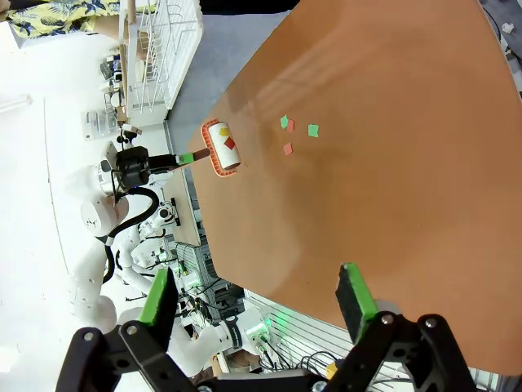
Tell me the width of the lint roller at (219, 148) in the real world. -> 0.060 metres
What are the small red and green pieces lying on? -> The brown tabletop
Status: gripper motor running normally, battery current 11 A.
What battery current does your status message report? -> The reported battery current is 11 A.
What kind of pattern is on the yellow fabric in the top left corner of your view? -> A leafy or floral print
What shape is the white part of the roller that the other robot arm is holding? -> It is a cylinder.
